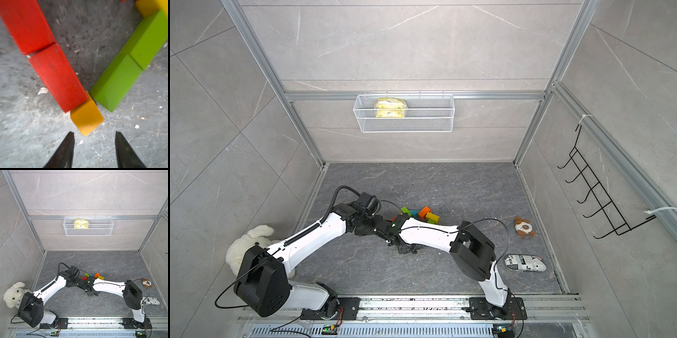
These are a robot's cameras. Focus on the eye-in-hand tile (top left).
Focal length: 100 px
### What distance along the pointing axis separates the jaws from the orange-yellow cube at (87, 115)?
Approx. 0.7 inches.

### Is the orange-yellow cube at (87, 115) left or right of the robot hand?
Left, as far as I can tell.

